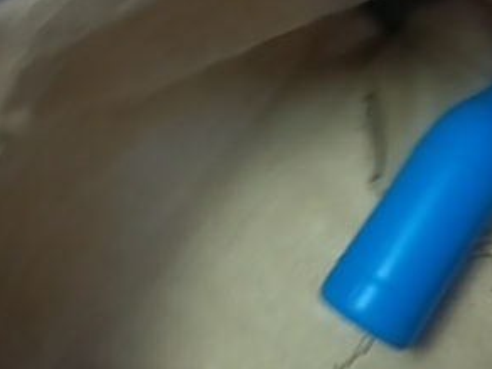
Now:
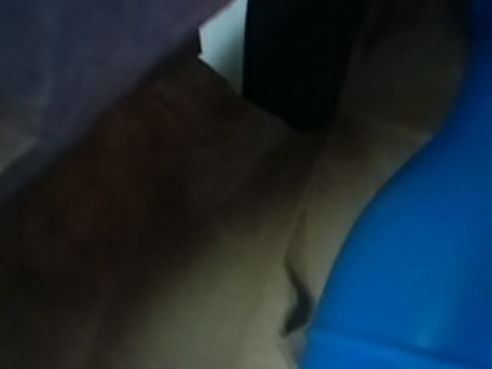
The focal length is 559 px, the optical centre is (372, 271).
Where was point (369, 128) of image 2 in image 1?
[411, 43]
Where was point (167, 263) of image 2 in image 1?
[304, 78]
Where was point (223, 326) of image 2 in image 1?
[321, 113]
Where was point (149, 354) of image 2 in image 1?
[286, 115]
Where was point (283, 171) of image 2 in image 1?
[367, 51]
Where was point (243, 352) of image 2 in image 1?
[326, 127]
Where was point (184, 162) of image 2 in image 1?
[325, 35]
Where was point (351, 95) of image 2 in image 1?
[407, 25]
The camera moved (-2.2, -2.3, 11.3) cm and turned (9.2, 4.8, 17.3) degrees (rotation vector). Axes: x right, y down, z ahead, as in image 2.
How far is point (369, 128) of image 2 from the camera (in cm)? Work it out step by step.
In image 1: (411, 43)
Lens distortion: small
Without the rotation = (411, 43) rotated by (-9.2, -4.8, -17.3) degrees = (311, 146)
Shift in x = 311 - 369 = -58 px
Pixels from centre = 311 - 372 = -61 px
Depth = (focal length * move right - pixels from centre * move ahead) / shift = (559 * (-2.2) - (-61) * 11.3) / (-58) = (-1229.8 - (-689.3)) / (-58) = -540.5 / (-58) = 9.3 cm
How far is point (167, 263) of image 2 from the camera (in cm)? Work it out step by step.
In image 1: (304, 78)
Lens distortion: small
Without the rotation = (304, 78) rotated by (-9.2, -4.8, -17.3) degrees = (220, 205)
Shift in y = 205 - 263 = -58 px
Pixels from centre = 205 - 271 = -66 px
Depth = (focal length * move down - pixels from centre * move ahead) / shift = (559 * (-2.3) - (-66) * 11.3) / (-58) = (-1285.7 - (-745.8)) / (-58) = -539.9 / (-58) = 9.3 cm
